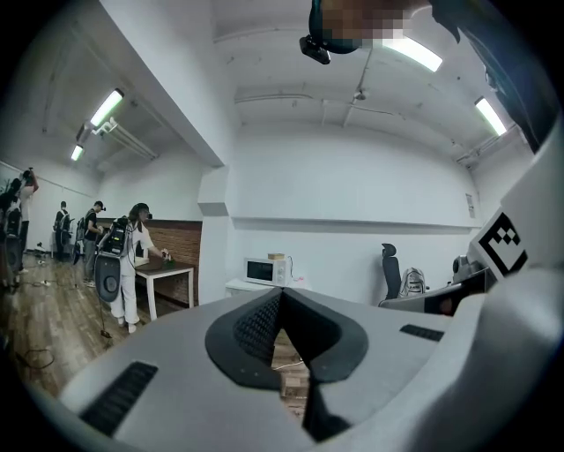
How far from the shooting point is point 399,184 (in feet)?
5.104

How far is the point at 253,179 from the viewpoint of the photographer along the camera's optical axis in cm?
173.0

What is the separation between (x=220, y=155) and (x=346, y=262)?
211.9 cm

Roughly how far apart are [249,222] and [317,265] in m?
1.059

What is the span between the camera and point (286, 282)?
3.947 feet

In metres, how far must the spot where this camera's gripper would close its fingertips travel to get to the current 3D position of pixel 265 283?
1.203

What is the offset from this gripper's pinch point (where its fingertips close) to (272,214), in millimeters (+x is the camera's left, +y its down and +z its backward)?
(101, -169, -1528)

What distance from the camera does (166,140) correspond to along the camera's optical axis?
211.6cm

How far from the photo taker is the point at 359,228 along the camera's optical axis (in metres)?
1.645

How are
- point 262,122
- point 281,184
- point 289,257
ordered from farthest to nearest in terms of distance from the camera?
point 262,122 > point 281,184 > point 289,257

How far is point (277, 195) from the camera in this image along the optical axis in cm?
166.9

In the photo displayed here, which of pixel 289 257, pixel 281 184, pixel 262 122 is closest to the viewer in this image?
pixel 289 257

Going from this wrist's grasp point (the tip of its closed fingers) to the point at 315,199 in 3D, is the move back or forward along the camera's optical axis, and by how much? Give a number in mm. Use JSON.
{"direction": "forward", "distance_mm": 1512}

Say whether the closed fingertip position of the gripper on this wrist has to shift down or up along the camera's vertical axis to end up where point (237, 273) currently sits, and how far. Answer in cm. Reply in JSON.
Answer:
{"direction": "down", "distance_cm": 60.8}

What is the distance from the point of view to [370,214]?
60.46 inches

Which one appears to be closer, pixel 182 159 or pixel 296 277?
pixel 296 277

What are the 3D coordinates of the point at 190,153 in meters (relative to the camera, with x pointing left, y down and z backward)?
(1.652, -1.316, -2.023)

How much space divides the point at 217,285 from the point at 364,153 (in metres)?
2.789

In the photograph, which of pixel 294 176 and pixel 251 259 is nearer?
pixel 251 259

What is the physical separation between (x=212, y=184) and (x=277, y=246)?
117.6cm

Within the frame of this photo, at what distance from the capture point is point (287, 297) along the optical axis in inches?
3.79

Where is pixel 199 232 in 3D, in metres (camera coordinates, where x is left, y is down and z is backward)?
(1.243, 0.129, -1.874)

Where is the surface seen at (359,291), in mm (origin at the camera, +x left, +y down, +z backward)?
(-1066, 903, -1517)

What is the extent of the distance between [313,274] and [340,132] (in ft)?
7.109

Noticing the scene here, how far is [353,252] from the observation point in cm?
160.6

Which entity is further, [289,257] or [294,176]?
[294,176]

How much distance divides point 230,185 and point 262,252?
0.964 meters
